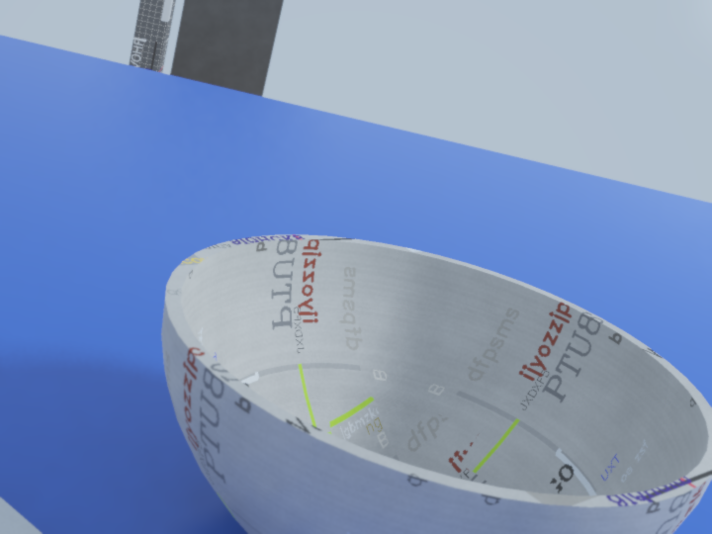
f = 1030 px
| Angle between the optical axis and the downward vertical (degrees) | 71 deg |
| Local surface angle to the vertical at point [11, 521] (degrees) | 90 deg |
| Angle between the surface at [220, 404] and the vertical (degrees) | 5 deg |
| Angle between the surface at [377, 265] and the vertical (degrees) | 5 deg |
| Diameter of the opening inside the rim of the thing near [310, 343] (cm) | 14.1 cm |
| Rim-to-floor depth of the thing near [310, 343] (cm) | 6.3 cm |
